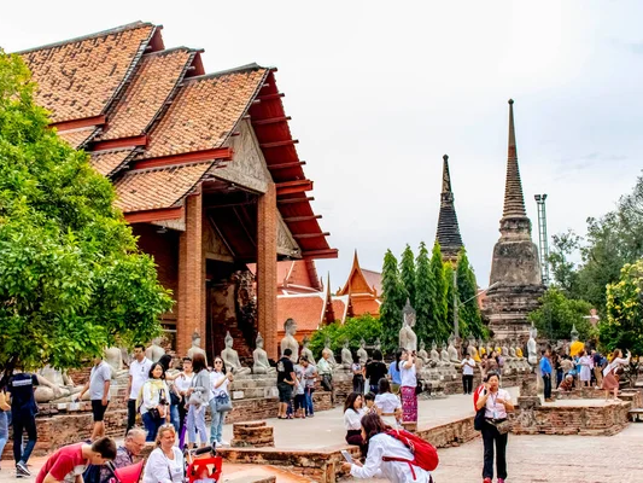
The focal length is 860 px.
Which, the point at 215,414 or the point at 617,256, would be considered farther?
the point at 617,256

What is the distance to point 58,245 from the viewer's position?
6393mm

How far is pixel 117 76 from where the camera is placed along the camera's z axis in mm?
22315

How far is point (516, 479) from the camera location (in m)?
9.98

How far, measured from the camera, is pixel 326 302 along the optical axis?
130ft

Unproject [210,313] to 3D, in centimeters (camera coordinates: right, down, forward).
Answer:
(-346, 224, 2674)

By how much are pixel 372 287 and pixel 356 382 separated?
30.9 metres

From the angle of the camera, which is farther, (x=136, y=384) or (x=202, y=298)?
(x=202, y=298)

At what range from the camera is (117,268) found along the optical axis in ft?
25.0

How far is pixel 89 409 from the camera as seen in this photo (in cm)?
1190

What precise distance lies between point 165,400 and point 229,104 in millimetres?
13086

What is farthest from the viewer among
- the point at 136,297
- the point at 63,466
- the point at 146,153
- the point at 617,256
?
the point at 617,256

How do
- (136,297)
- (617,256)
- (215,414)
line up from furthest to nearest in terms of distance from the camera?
(617,256) → (215,414) → (136,297)

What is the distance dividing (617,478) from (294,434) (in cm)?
505

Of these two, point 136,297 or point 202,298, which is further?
point 202,298

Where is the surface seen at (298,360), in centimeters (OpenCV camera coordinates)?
(-47, 245, 1763)

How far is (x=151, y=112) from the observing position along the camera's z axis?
70.7ft

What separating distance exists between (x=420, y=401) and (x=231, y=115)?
8.69m

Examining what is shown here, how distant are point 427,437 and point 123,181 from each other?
1143cm

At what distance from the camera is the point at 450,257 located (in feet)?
195

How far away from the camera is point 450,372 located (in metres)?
26.6

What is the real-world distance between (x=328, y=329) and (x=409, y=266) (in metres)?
5.32

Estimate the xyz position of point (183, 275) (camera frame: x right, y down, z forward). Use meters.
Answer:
(-3.28, 0.82, 20.47)
